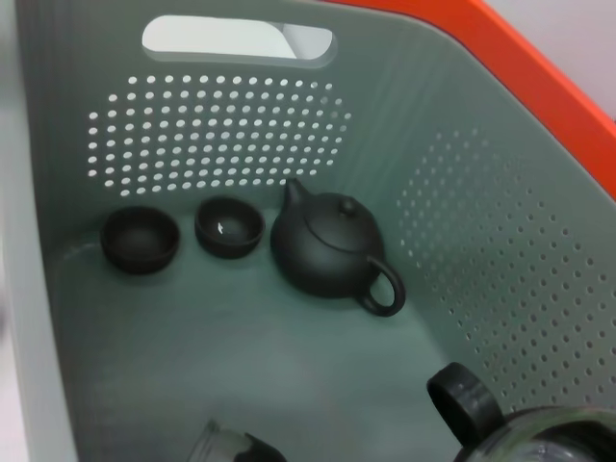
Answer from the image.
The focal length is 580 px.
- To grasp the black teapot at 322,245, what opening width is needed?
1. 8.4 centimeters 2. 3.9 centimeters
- 1
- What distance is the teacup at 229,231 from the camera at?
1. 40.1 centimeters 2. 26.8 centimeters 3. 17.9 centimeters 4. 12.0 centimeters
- 1
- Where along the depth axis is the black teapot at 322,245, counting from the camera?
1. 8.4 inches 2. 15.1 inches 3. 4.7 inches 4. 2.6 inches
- 2
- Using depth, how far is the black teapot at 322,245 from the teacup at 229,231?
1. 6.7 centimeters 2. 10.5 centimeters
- 1
